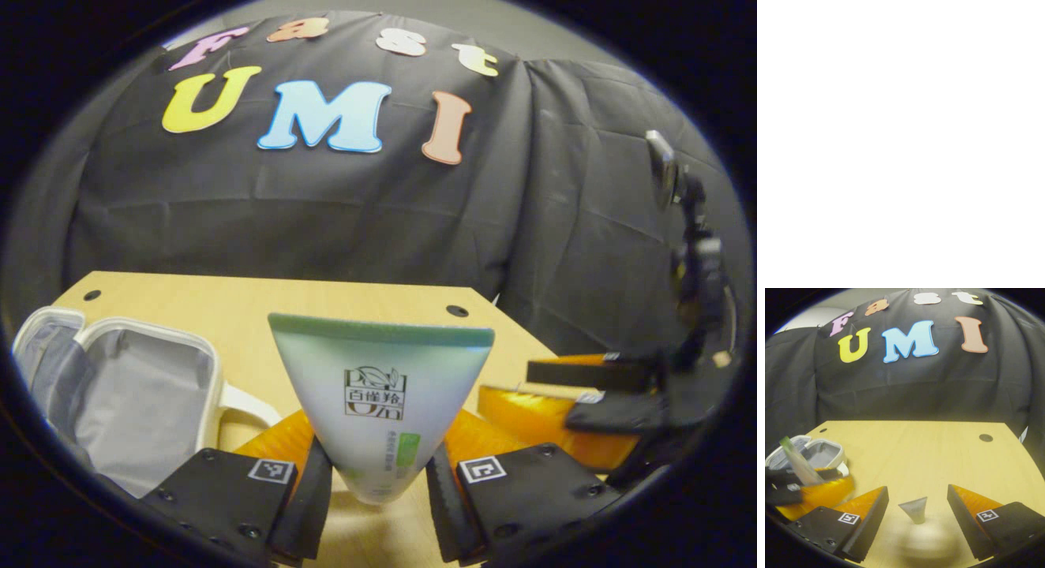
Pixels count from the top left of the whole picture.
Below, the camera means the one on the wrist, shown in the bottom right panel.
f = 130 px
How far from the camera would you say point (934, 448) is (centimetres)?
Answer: Looks like 37.8 centimetres.
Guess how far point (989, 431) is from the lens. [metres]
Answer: Depth: 0.408 metres.
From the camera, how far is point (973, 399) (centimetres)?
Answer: 56.4 centimetres, roughly.
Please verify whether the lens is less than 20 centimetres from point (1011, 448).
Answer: no
